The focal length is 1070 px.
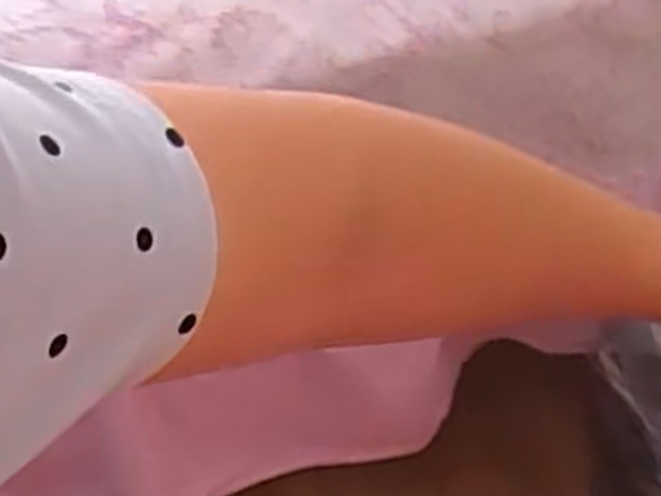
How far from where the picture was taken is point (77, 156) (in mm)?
235

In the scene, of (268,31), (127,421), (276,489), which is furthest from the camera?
(276,489)

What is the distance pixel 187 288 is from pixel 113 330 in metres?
0.022

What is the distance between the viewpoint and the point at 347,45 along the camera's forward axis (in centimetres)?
45.2

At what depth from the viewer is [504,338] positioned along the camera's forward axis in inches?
28.68

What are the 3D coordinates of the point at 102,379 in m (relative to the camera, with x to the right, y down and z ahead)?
(-0.052, 0.030, 0.243)

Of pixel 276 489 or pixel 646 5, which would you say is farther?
pixel 276 489

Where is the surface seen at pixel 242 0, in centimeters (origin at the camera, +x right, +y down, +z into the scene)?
(-3.7, -10.3, 45.3)

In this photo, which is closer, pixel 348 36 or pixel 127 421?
pixel 348 36

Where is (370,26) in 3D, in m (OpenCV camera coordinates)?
(0.017, -0.092, 0.453)

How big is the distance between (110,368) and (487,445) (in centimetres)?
51.2

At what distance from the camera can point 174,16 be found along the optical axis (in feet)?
1.478

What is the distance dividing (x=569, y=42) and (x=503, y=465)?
34.0cm

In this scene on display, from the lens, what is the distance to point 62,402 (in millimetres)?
238

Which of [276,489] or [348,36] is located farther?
[276,489]

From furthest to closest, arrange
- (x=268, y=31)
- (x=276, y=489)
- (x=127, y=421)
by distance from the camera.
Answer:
(x=276, y=489) > (x=127, y=421) > (x=268, y=31)

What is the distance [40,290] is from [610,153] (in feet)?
1.223

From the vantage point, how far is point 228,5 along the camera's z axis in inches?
17.83

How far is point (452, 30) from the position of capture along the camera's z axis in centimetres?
45.5

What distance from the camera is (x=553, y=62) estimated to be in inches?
18.66

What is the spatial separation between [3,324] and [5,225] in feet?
0.067

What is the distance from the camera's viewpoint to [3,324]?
218 mm
